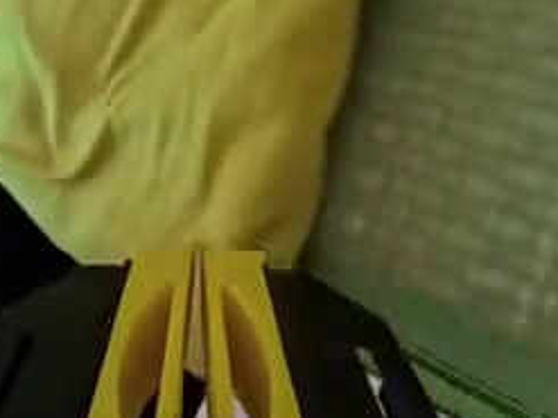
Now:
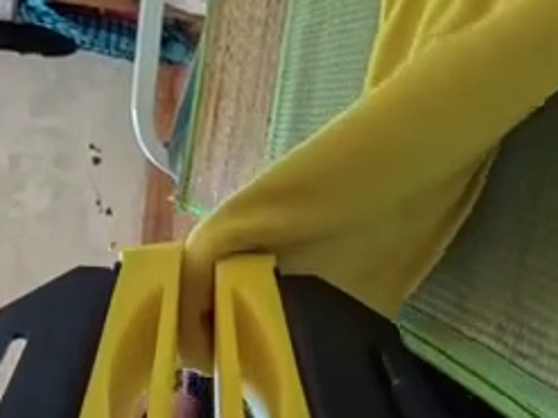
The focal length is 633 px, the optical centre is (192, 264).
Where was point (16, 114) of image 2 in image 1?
out of view
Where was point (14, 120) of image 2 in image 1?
out of view
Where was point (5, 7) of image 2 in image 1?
out of view
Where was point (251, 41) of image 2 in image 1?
out of view
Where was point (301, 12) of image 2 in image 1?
out of view
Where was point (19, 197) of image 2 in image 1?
out of view
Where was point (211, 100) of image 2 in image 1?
out of view
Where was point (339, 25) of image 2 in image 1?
out of view
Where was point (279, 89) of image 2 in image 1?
out of view
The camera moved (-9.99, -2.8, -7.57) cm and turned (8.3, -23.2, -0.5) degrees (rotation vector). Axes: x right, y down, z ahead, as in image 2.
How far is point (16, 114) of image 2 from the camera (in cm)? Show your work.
Same point in image 1: out of view, so can't triangulate
Depth by eye ~ 290.9 cm
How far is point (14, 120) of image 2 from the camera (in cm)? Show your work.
Same point in image 1: out of view, so can't triangulate
Depth by eye ~ 291.4 cm
